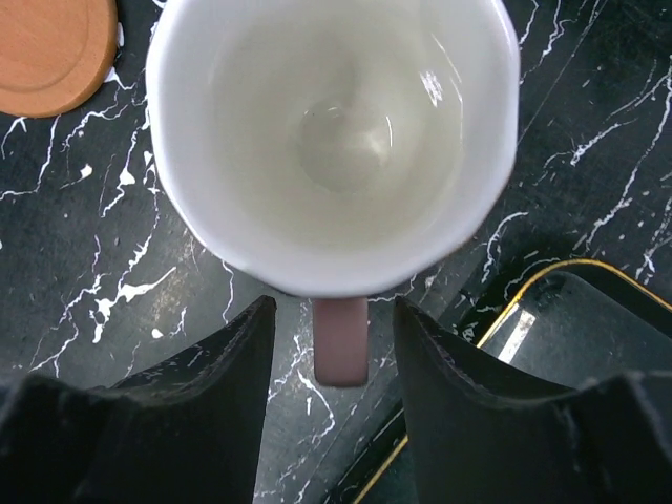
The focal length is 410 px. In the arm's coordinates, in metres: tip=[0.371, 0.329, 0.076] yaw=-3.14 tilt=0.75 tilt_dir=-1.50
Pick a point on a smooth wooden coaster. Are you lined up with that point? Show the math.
Smooth wooden coaster: at (57, 42)
Where the gripper would land if lowered vertically: (344, 279)
Gap right in the image ≈ -0.132 m
Gap up in the image ≈ 0.114 m
Image right, in the arm's axes = (cos(yaw), sin(yaw)) = (cos(-3.14), sin(-3.14)) = (-1.000, -0.002)
Image up, in the arm's axes = (-sin(yaw), cos(yaw)) = (0.002, -1.000)
Move = gap right × image right + gap up × image up = -0.132 × (-1.000, -0.002) + 0.114 × (0.002, -1.000) = (0.132, -0.114) m
Goal = tip + move = (0.371, 0.329) + (0.132, -0.114) = (0.503, 0.215) m
Distance to move = √(0.132² + (-0.114)²) = 0.174 m
Lined up (within 0.02 m)? 0.174 ≥ 0.02, so no
